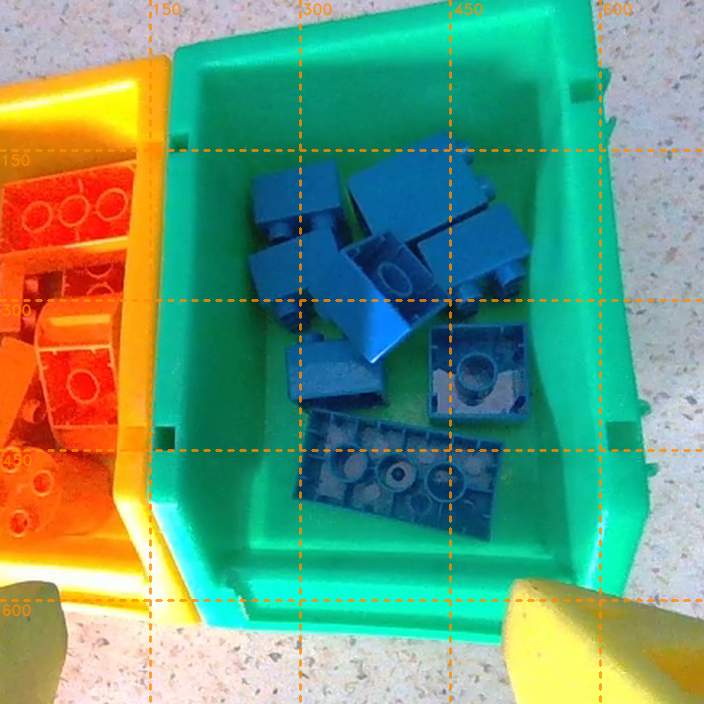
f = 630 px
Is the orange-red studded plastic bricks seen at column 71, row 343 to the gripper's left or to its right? I'm going with left.
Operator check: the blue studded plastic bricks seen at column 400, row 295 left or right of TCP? For the blue studded plastic bricks seen at column 400, row 295, it's right.
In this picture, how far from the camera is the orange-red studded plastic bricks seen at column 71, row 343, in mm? Its depth is about 227 millimeters.
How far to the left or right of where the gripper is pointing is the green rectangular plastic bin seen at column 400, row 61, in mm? It's 36 millimeters right.
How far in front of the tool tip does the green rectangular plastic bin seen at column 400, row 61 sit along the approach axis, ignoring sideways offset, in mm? 140 millimeters forward.
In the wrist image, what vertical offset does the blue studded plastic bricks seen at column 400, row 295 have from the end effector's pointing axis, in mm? Should be 10 millimeters up.
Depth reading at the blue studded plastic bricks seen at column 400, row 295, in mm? Maybe 191 millimeters.
